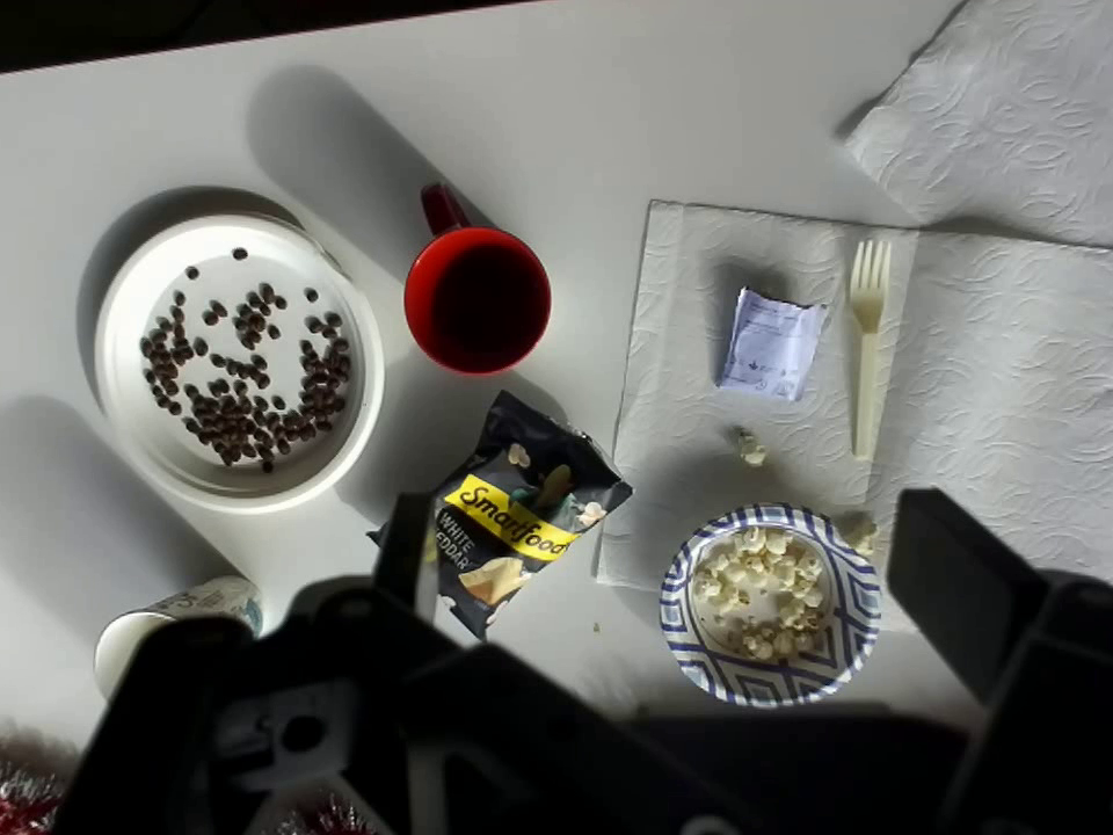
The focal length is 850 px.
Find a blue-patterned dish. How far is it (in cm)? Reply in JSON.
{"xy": [852, 604], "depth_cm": 58.7}
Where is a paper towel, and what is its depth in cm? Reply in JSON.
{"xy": [1023, 383], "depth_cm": 57.4}
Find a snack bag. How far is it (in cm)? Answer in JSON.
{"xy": [518, 523], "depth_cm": 58.0}
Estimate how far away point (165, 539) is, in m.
0.671
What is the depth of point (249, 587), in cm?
65.6
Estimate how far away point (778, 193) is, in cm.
57.4
